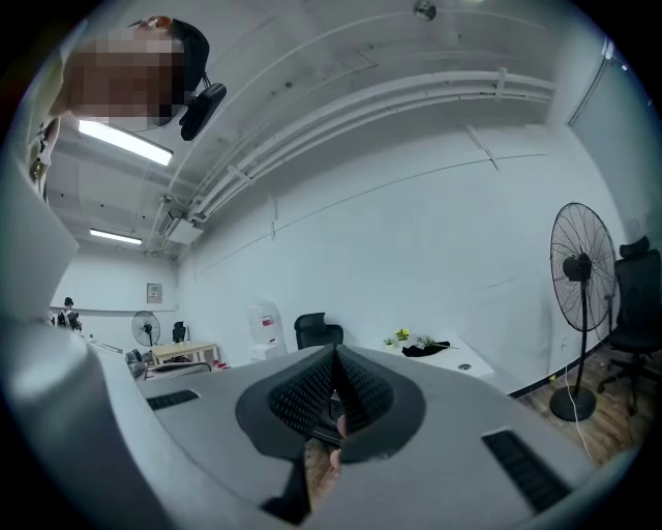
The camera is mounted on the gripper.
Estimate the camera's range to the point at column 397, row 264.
53.6 in
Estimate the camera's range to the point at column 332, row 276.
63.8 in
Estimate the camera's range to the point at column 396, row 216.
56.4 in
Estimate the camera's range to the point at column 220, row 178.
90.7 in
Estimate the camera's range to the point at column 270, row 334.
67.9 in
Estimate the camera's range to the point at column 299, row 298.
69.3 in
